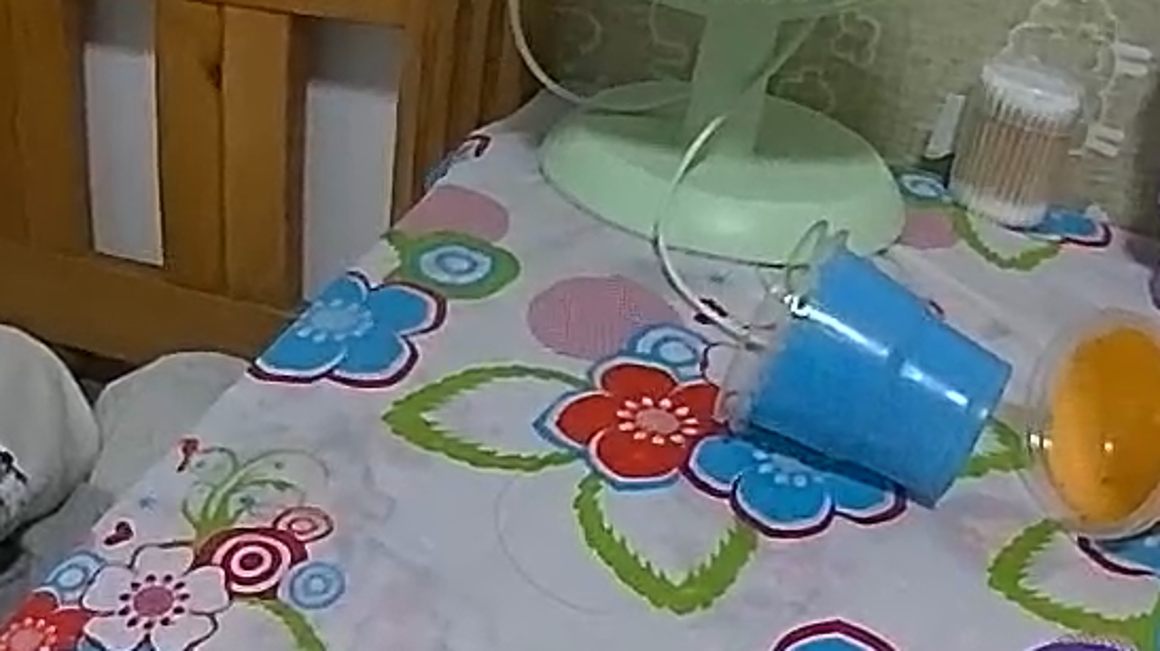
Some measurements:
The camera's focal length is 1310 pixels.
Which way does the blue cup travel if it's shoved outward, away from the photo's middle, right or left?
right
To tow the blue cup toward the nearer side edge of the picture, do you pull it right?
yes
